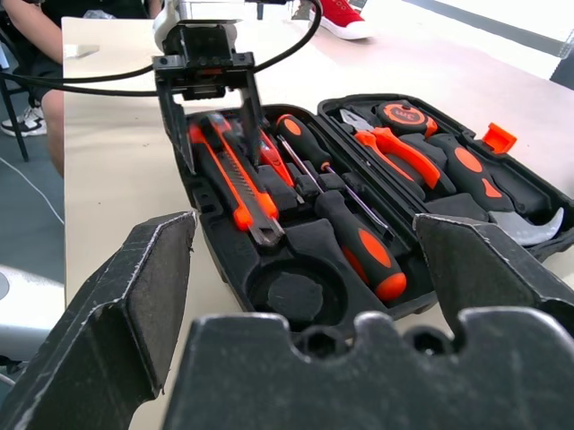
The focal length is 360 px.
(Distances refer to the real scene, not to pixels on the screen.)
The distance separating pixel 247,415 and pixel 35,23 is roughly 47 inches.
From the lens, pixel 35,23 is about 36 inches away.
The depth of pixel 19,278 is 15 inches.
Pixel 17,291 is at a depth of 14 inches.
